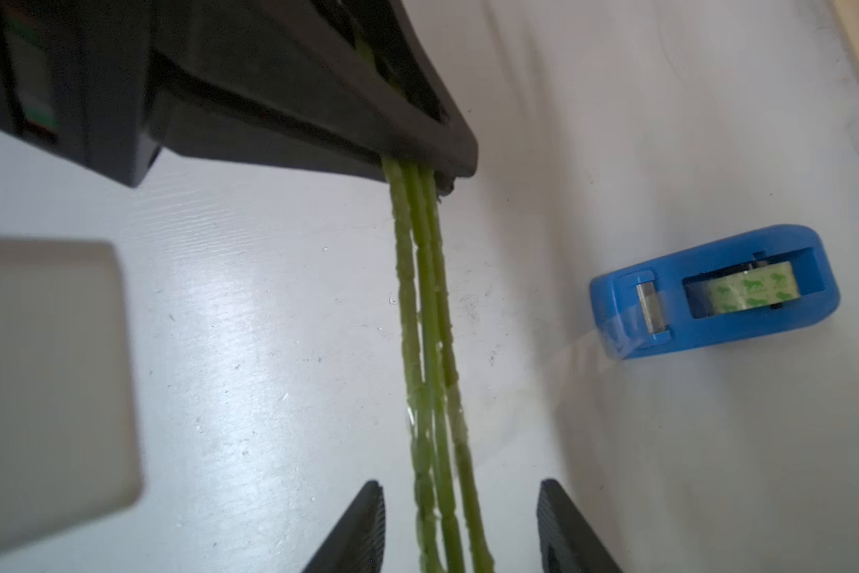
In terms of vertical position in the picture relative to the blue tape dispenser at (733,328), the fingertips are further down.
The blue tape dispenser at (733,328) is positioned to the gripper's right.
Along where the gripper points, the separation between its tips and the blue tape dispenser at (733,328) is 10 cm.
